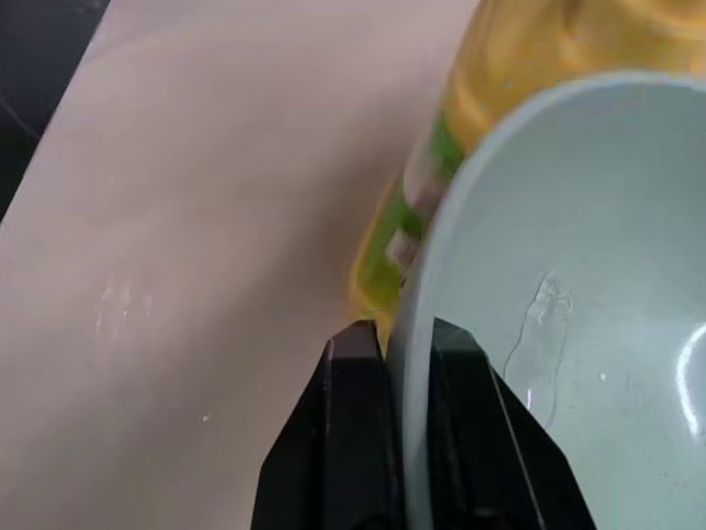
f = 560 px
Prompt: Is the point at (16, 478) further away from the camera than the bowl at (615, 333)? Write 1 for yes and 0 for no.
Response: 1

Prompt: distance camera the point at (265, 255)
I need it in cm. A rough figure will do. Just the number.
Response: 26

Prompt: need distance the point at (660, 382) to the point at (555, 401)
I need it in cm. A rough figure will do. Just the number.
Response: 3

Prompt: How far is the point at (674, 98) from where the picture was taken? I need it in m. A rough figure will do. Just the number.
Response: 0.11

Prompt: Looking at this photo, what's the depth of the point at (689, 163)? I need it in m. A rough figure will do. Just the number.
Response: 0.12

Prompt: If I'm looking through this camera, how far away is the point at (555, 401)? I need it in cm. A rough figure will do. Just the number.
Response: 13

